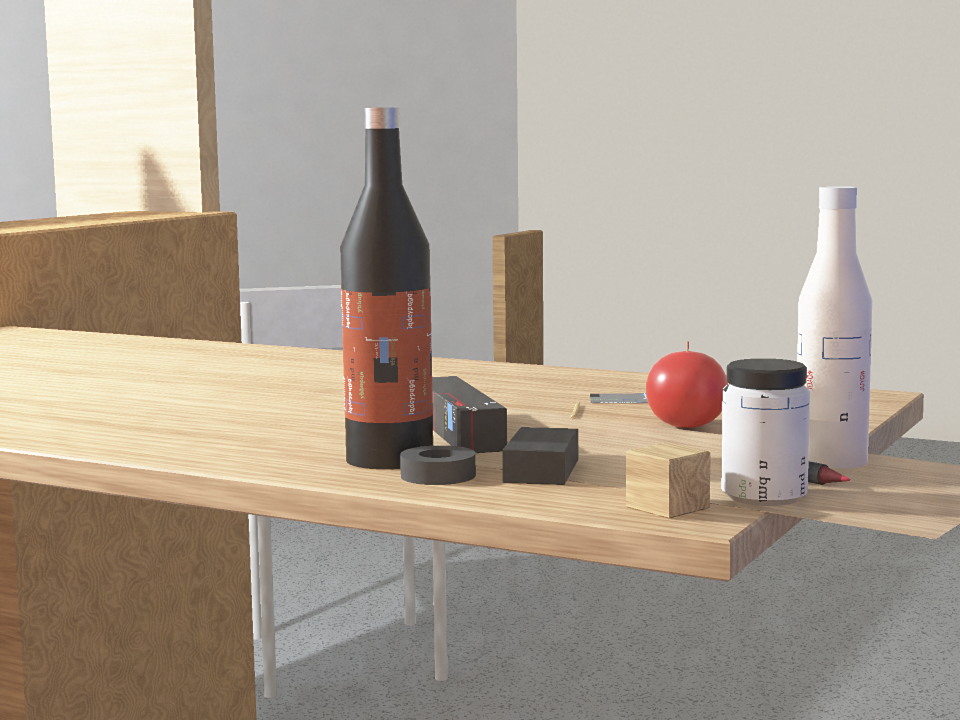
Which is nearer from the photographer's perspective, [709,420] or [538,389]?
[709,420]

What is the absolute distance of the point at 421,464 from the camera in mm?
1189

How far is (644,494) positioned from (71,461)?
1.734 ft

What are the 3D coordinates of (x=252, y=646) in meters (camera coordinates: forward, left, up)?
(2.768, 0.427, -0.538)

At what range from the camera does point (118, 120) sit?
2.694 m

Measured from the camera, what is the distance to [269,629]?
317.8 centimetres

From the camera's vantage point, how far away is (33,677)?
2274 mm

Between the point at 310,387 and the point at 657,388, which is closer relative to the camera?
the point at 657,388

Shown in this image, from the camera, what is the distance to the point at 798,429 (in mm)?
1101

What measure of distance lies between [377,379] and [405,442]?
0.194 ft

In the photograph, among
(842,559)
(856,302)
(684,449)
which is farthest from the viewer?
(842,559)

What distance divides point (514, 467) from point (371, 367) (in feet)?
0.491

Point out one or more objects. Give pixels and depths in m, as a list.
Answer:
- block (668, 479): 1.073 m

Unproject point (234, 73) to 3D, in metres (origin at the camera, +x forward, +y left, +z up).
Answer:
(4.898, 0.815, 0.952)

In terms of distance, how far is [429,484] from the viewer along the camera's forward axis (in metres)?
1.189

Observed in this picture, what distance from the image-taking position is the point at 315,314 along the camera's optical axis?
3.493 m

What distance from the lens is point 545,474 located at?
1183 millimetres

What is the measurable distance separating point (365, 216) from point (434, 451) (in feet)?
0.669
